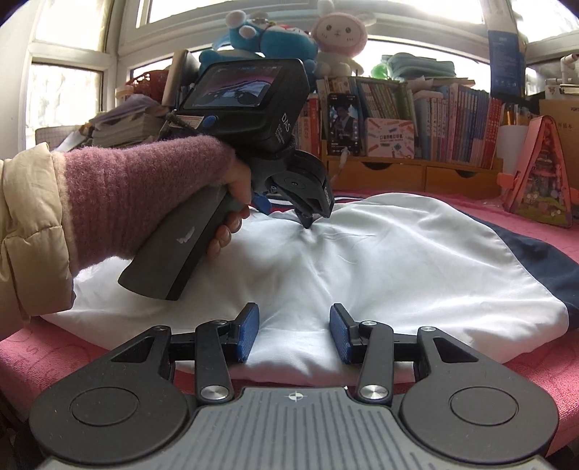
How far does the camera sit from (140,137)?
0.508 metres

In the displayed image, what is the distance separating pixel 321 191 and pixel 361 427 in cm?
18.9

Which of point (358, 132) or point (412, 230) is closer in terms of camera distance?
point (412, 230)

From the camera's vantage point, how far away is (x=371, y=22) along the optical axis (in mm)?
569

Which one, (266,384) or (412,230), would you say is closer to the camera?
(266,384)

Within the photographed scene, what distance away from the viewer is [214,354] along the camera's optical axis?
74mm

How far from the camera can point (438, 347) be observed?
79mm

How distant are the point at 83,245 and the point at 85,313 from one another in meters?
0.051

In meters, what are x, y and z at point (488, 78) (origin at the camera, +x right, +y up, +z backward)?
(0.679, 0.607, -0.626)

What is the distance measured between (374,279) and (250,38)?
25.76 inches

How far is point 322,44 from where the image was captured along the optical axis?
22.73 inches

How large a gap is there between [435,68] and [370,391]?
0.821m

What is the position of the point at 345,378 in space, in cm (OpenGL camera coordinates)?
(2.1, -5.3, -10.3)

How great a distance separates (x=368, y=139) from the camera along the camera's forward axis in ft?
1.887

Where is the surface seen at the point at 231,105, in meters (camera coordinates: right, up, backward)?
(-0.041, 0.093, -0.154)

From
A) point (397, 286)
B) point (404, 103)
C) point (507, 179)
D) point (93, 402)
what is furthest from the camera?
point (404, 103)

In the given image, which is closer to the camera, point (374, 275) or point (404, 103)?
point (374, 275)

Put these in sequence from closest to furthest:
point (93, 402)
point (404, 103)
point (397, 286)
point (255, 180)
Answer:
point (93, 402) → point (397, 286) → point (255, 180) → point (404, 103)

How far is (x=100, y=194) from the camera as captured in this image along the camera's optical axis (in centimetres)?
11.0

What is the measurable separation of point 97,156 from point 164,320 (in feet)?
0.326

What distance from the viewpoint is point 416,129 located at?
58.6 centimetres

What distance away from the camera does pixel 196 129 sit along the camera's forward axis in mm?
155

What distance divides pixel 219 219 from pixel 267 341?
0.094 m
